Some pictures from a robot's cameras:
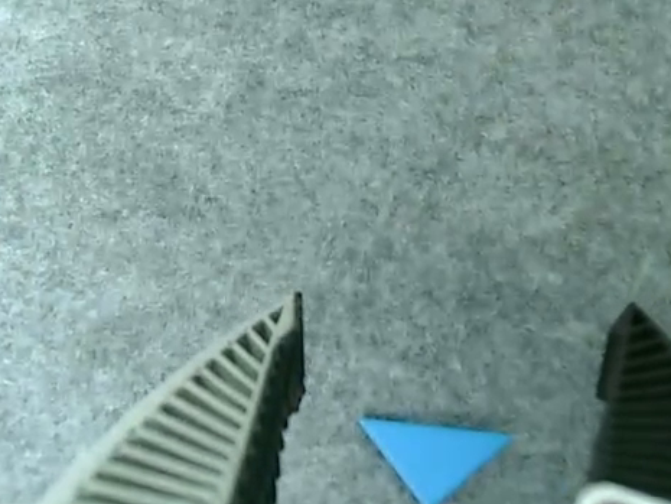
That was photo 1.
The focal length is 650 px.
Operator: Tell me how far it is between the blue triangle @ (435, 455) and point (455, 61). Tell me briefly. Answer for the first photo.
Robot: ~4.4 inches
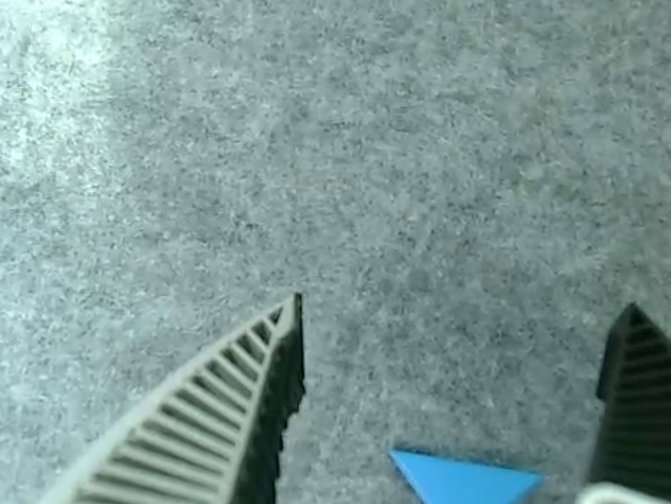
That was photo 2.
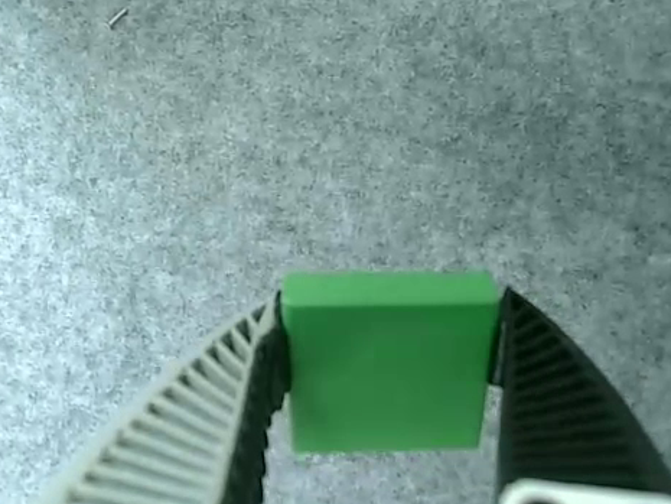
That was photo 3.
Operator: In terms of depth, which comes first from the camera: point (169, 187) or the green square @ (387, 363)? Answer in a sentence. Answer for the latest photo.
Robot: The green square @ (387, 363) is in front.
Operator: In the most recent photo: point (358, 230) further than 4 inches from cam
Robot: yes
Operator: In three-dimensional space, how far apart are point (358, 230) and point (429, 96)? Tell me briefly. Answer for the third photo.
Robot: roughly 2.1 inches
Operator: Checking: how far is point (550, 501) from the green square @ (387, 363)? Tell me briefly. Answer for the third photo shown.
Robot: approx 1.9 inches
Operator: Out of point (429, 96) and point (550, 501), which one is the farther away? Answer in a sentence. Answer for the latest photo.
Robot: The farther one is point (429, 96).
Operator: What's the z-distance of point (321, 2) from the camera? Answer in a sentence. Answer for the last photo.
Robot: The camera is 9.1 inches from point (321, 2).
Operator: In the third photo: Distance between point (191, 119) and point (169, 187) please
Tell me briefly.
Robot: ~1.0 inches
